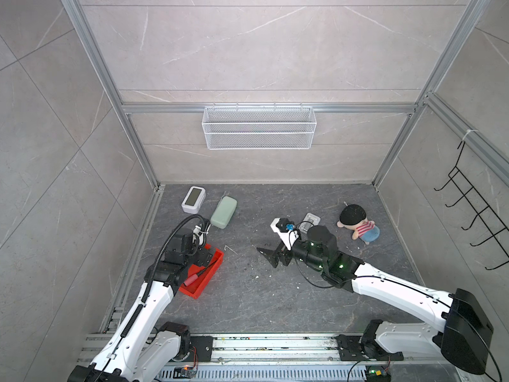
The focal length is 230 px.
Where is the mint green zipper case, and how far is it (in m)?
(221, 218), 1.047 m
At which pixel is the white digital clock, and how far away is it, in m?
(195, 197), 1.116 m
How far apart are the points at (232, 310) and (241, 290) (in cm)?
7.7
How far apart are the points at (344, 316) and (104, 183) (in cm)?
99.7
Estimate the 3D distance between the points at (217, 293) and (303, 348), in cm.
34.8
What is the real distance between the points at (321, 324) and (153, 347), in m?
0.533
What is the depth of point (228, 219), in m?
1.059
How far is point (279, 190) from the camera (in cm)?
120.6
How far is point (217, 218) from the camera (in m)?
1.040
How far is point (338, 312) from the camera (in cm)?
82.7
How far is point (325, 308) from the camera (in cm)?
83.7
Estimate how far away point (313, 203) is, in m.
1.149
